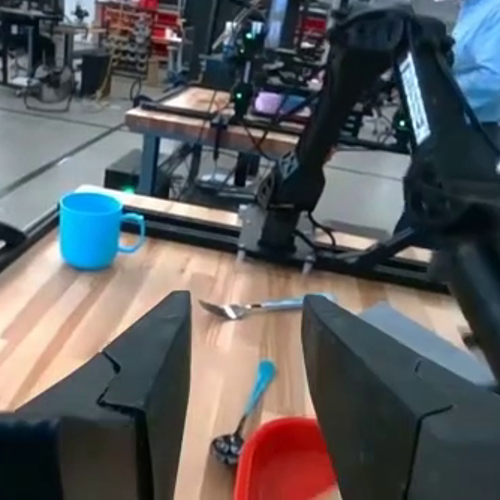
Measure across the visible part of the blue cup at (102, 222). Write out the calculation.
True size ≈ 10.9 cm
Edges: (102, 193), (102, 268)
Size in the image = 268 − 193 = 75 px
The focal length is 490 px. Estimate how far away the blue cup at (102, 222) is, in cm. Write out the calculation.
Distance = focal length × true size ÷ size in the image = 490 × 10.9 ÷ 75 = 71.2 cm
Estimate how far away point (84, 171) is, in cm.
375.5
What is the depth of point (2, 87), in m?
5.875
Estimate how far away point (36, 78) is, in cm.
560.3
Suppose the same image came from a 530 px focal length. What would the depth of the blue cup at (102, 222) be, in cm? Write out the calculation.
Distance = focal length × true size ÷ size in the image = 530 × 10.9 ÷ 75 = 77.0 cm
